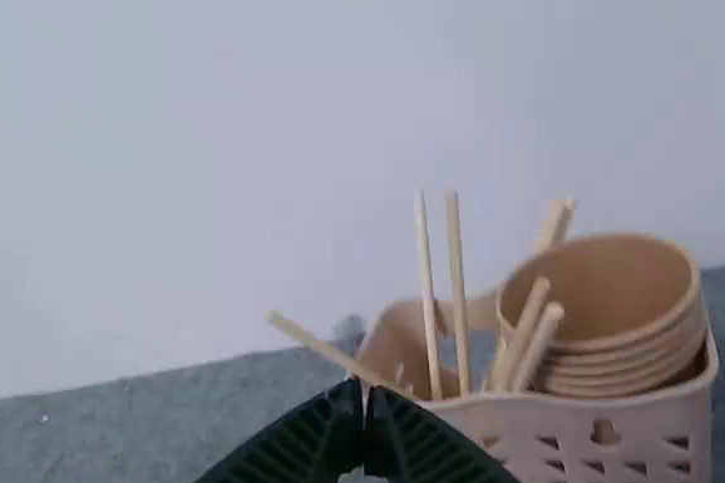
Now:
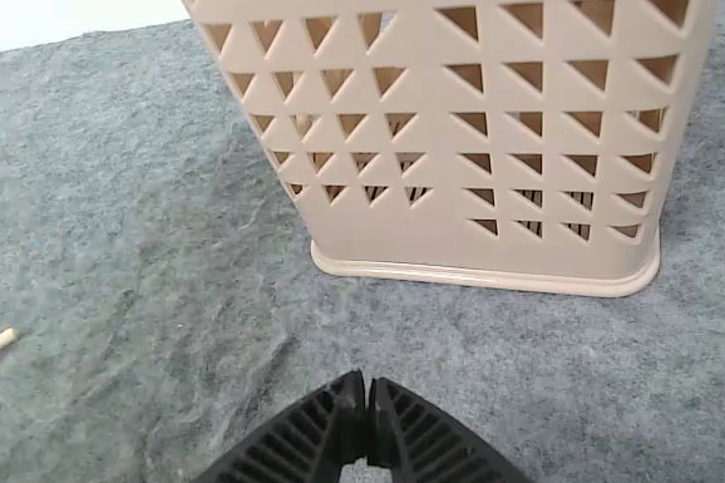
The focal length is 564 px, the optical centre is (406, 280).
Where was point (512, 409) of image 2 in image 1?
out of view
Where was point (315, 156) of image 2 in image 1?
out of view
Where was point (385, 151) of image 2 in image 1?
out of view
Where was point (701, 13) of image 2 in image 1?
[698, 465]
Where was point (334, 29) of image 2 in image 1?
hidden
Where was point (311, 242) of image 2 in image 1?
out of view
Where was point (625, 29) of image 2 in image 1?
[655, 474]
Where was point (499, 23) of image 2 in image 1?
[580, 468]
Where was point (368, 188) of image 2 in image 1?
out of view
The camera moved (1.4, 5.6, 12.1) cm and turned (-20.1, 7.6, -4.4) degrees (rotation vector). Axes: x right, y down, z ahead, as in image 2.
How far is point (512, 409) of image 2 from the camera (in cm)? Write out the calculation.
In image 1: out of view, so can't triangulate
Depth ≈ 19.0 cm
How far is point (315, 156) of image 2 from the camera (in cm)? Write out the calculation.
In image 1: out of view, so can't triangulate
Depth ≈ 18.8 cm
